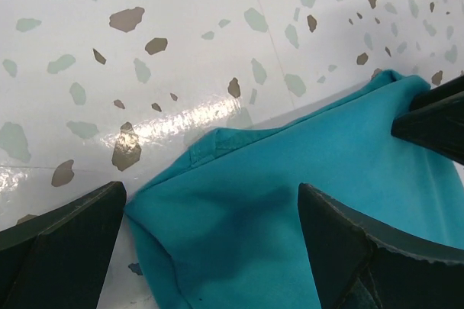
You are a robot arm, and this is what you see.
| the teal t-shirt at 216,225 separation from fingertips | 0.024 m |
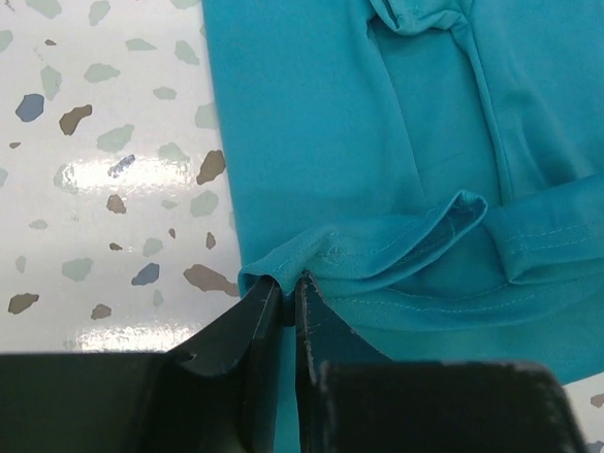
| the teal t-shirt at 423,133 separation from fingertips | 0.121 m |
